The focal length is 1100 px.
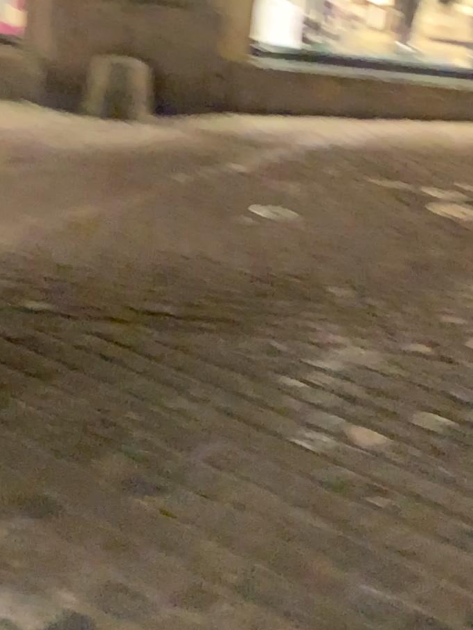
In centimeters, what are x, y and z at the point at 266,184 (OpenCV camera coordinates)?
(14, -59, 497)

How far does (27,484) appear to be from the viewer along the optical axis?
2207 mm

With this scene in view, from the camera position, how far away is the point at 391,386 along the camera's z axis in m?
2.80

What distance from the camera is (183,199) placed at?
455 cm

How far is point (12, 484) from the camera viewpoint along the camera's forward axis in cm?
220

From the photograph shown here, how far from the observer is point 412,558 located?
2.10 m

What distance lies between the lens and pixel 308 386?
275 cm

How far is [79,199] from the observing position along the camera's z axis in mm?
4401

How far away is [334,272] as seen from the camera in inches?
145

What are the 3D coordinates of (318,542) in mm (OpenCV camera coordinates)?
(153, 427, 2122)

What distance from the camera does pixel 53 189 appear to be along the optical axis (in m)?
4.56

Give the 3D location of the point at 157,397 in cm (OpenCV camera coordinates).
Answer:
(-19, 19, 261)
